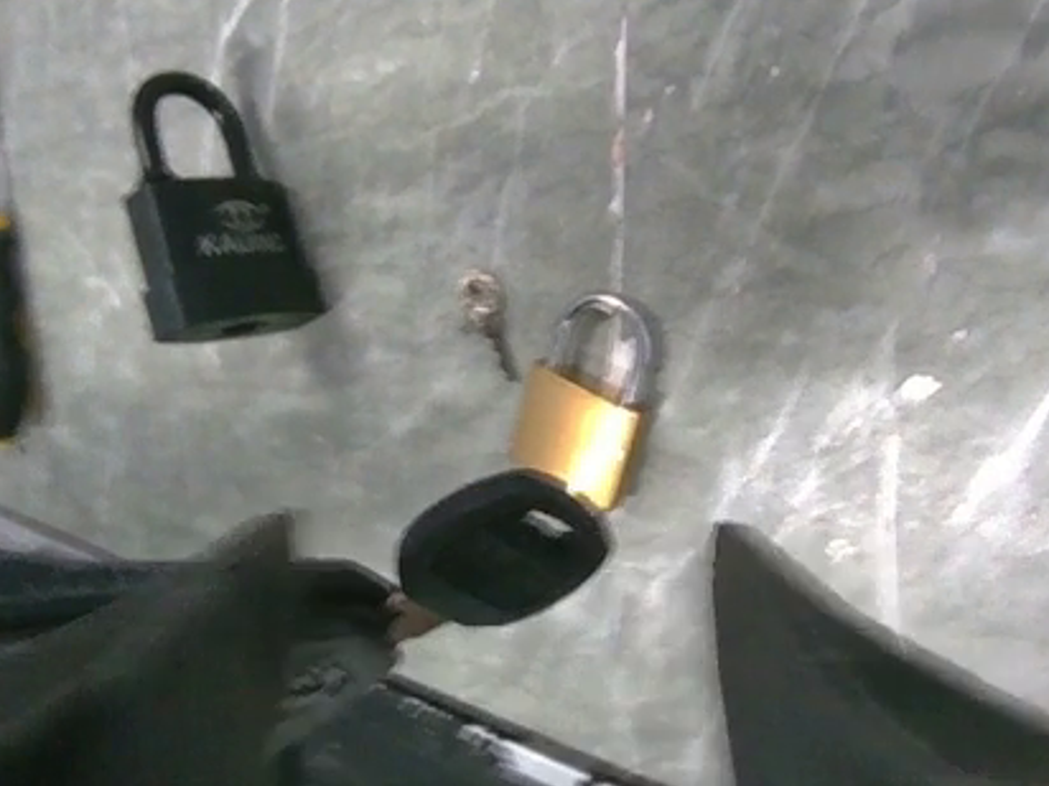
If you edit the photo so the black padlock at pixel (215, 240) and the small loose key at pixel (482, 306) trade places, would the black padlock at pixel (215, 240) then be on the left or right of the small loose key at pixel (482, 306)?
right
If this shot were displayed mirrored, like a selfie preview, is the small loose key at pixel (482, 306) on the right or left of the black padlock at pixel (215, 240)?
left
